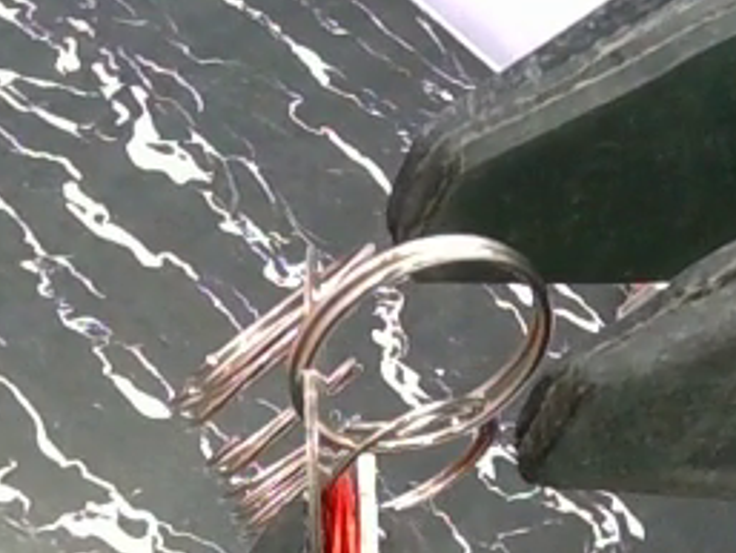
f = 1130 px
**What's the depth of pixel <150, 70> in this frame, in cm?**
54.9

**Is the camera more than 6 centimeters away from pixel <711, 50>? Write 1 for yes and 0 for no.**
1

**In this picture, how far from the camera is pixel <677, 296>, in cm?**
8.5

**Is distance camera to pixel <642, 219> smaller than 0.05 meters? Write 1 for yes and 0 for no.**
0

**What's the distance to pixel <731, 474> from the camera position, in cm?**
9.1

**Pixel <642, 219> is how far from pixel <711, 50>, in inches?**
0.7

